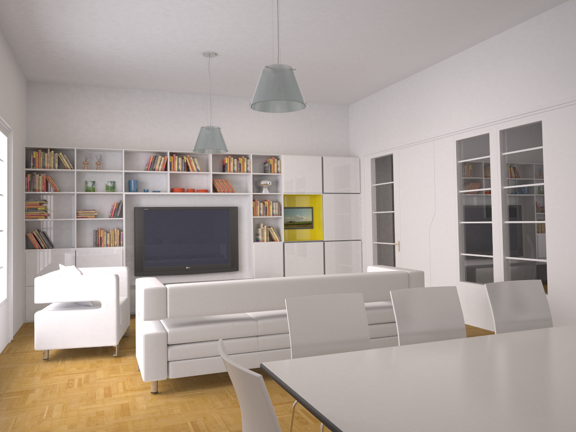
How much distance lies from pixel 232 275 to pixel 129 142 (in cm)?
273

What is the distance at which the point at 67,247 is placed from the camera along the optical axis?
7.37 meters

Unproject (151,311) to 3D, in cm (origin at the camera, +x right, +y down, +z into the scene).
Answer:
(-106, 83, 389)

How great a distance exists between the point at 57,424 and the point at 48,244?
431cm

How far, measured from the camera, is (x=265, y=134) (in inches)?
343

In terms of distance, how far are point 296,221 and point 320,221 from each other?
43cm

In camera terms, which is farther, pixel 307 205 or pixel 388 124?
pixel 307 205

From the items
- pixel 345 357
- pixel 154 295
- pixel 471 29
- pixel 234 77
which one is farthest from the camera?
pixel 234 77

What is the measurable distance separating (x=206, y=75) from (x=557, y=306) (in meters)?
5.38

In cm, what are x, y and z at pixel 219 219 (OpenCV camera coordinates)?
(-112, 22, 820)

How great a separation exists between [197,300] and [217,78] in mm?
4343

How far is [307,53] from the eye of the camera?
6408 millimetres

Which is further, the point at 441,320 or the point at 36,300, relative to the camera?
the point at 36,300

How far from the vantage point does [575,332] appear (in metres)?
2.68

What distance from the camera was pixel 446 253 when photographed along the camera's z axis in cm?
673

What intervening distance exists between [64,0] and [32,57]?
196cm

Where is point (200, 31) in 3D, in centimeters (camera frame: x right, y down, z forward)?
(-98, -196, 561)

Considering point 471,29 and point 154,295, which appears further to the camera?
point 471,29

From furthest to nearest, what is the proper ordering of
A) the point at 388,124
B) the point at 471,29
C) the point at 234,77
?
the point at 388,124, the point at 234,77, the point at 471,29

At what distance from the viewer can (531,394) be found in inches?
69.0

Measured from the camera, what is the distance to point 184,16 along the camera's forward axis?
520cm

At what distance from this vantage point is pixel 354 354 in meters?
2.32

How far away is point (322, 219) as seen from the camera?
8.65 metres
